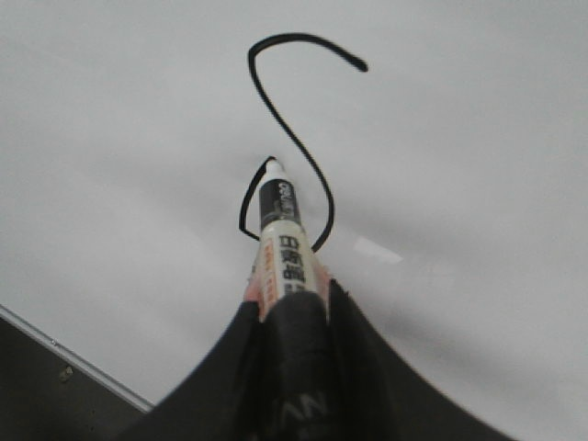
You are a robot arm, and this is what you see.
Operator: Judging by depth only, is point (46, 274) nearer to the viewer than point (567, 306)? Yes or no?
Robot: no
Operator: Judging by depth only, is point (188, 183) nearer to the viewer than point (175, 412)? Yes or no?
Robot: no
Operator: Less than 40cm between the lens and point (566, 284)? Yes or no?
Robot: yes
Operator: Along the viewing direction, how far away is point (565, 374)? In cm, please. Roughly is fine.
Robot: 19cm
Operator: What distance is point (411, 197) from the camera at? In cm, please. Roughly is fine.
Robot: 19cm
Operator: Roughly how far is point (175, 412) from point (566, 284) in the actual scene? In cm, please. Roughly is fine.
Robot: 17cm
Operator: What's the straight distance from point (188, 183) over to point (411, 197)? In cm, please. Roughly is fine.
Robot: 11cm
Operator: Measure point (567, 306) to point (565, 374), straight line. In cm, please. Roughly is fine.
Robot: 3cm
